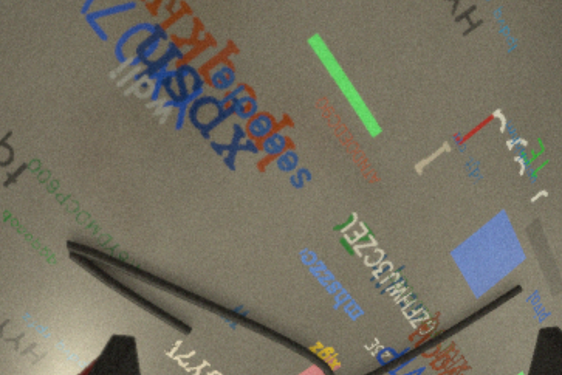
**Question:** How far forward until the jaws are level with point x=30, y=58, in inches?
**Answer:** 1.0 inches forward.

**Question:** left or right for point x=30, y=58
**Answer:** Left!

